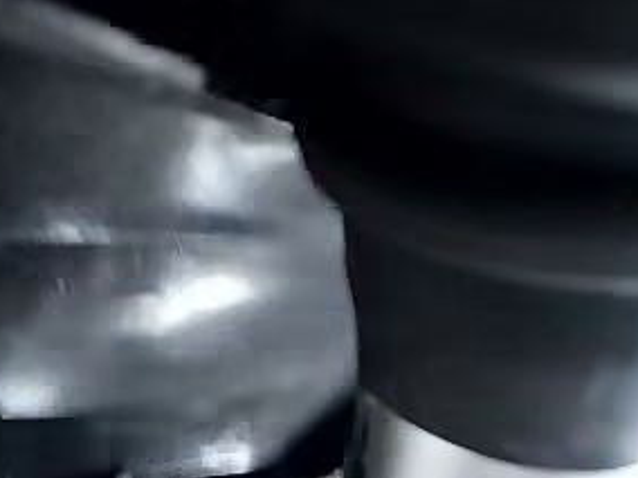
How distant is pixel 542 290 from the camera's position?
3.16 inches

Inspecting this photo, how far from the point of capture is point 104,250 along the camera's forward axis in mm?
144

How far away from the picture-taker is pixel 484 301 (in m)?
0.08

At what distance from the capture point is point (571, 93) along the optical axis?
0.224ft

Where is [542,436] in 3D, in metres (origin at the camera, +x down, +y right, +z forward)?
(0.032, 0.035, 0.113)

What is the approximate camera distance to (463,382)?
0.11m

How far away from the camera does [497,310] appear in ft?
0.28

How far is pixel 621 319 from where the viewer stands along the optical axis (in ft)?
0.27

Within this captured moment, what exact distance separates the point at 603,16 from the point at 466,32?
0.034 feet

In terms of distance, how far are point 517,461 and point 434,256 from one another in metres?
0.06

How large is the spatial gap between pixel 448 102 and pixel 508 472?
75mm

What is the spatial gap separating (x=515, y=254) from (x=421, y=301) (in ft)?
0.05

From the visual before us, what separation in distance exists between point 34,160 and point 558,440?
0.349 feet

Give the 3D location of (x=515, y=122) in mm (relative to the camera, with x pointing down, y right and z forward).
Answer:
(-11, 19, 73)

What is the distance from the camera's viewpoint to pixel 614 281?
0.254 ft

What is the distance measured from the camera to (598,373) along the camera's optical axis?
8.8cm

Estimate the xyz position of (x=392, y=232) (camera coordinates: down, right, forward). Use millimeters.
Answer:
(-1, 8, 77)
